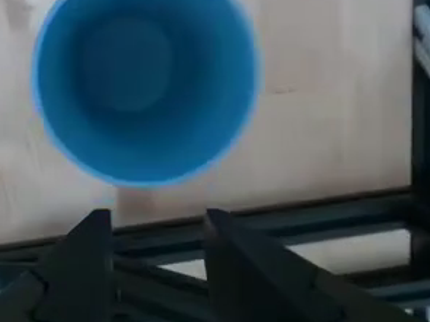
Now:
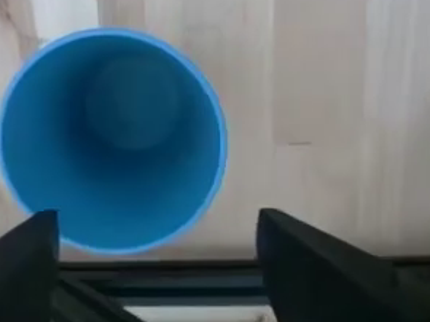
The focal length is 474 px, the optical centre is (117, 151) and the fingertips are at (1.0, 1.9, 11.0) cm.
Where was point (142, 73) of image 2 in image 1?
[136, 33]
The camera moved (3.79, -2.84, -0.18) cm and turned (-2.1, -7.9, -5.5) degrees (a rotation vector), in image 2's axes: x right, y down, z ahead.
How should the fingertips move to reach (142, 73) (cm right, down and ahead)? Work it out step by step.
Same point in image 1: (136, 33)
Lens distortion: small
Without the rotation = (136, 33) rotated by (2.1, 7.9, 5.5) degrees = (215, 18)
Parallax in x = 215 - 142 = 73 px
Pixels from centre = 215 - 117 = 98 px
Depth = (focal length * move right - pixels from centre * move ahead) / parallax = (474 * 3.79 - 98 * (-0.18)) / 73 = (1796.46 - (-17.64)) / 73 = 1814.1 / 73 = 24.9 cm
Right of the camera = (x - centre x) * depth / focal length = (142 - 117) * 24.9 / 474 = 1.3 cm
Down from the camera = (y - centre y) * depth / focal length = (73 - 151) * 24.9 / 474 = -4.1 cm
From the fingertips = (right, down, depth) - fingertips = (1.3, -4.1, 24.9) - (1.0, 1.9, 11.0) = (0.3, -6.0, 13.9) cm
Between the fingers? no
